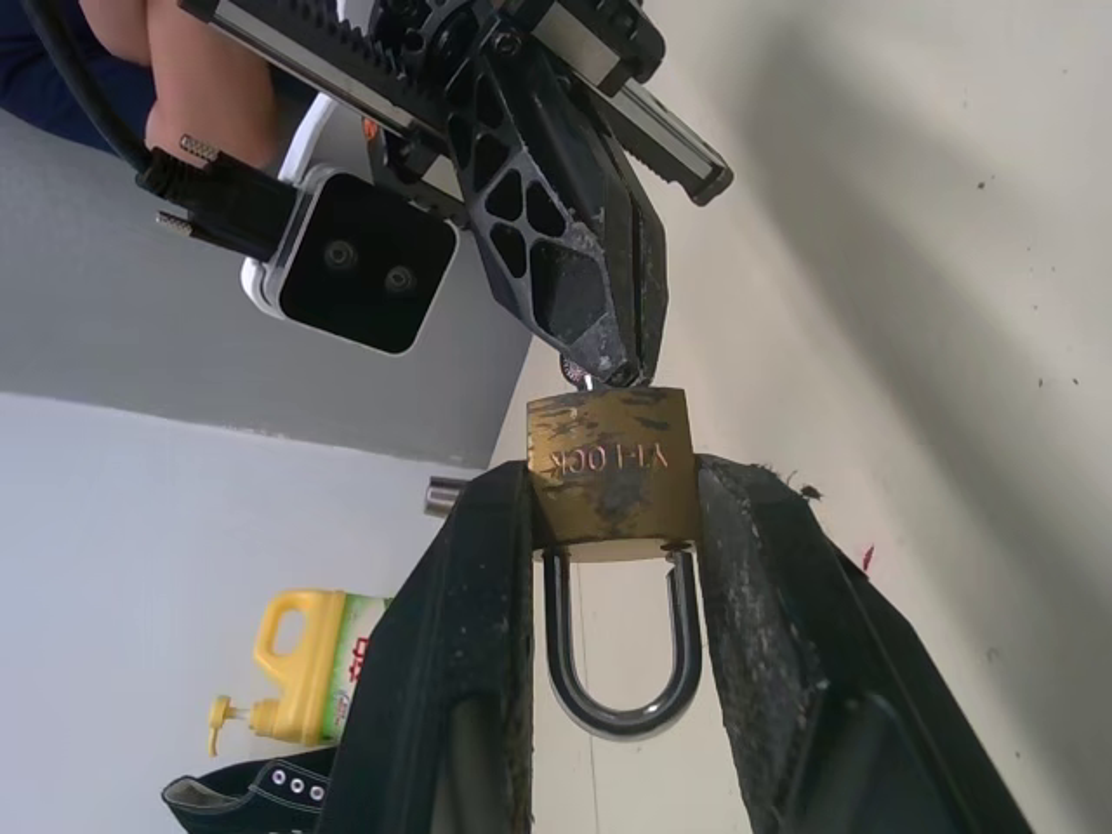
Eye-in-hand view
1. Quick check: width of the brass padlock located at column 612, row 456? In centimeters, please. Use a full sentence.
The real width of the brass padlock located at column 612, row 456 is roughly 2 centimeters.
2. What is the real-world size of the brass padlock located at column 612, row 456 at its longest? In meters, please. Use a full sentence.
End to end, the brass padlock located at column 612, row 456 spans about 0.05 meters.
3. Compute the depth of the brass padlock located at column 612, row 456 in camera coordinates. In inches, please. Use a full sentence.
Looking through the camera, the brass padlock located at column 612, row 456 is about 4 inches away.
